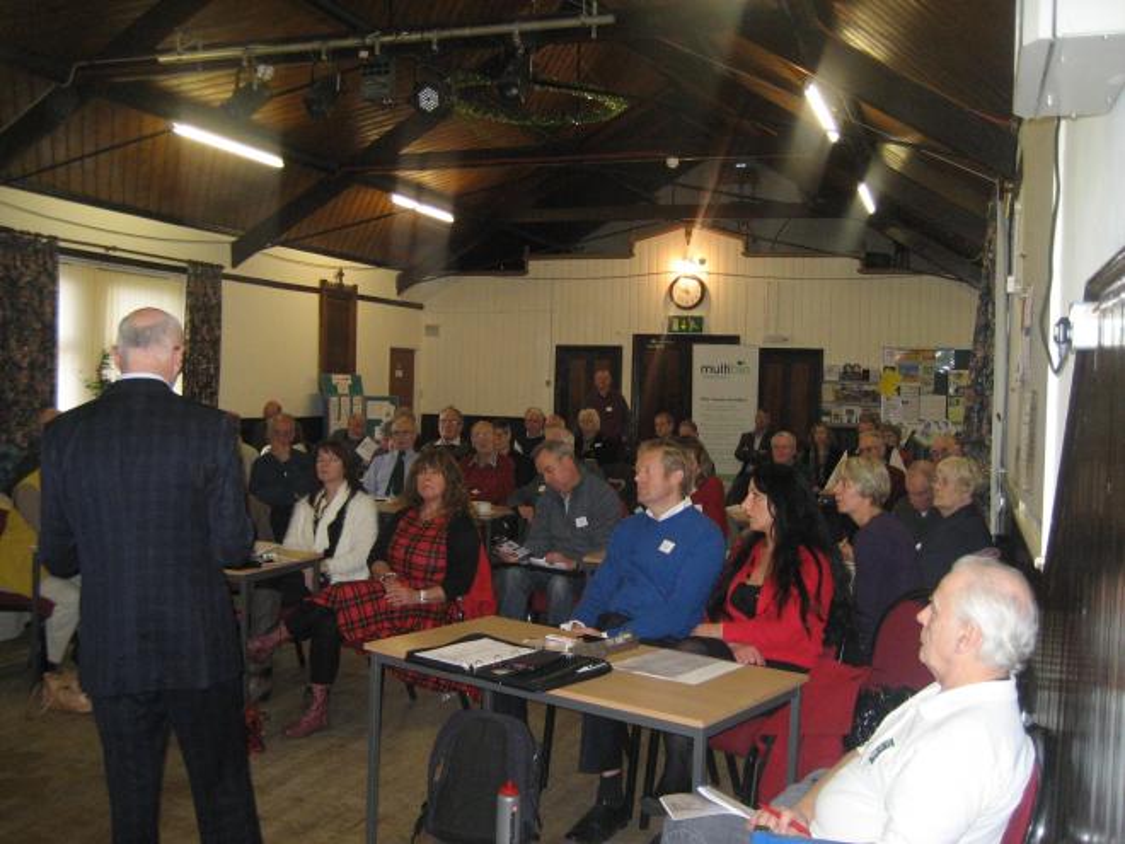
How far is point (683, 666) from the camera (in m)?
3.123
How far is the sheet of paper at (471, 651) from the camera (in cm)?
318.6
